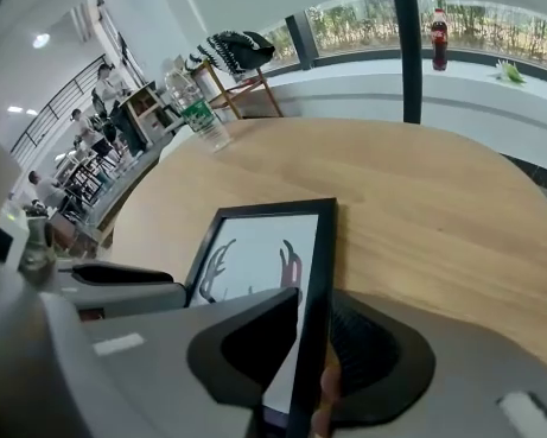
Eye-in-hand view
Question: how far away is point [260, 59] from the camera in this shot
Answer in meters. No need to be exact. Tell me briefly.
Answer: The range from the camera to point [260, 59] is 0.70 meters.

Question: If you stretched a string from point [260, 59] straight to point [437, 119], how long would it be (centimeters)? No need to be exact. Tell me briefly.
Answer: A straight line from point [260, 59] to point [437, 119] would be 87 centimeters long.

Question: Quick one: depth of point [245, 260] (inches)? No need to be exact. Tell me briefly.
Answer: The camera sees point [245, 260] at a depth of 7 inches.

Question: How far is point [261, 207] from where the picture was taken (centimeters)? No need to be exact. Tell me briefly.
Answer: In this image, the depth of point [261, 207] is roughly 20 centimeters.

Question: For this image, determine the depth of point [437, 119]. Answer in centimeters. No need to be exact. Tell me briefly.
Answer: The camera is separated from point [437, 119] by 46 centimeters.

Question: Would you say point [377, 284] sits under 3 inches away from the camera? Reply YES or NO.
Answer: NO.

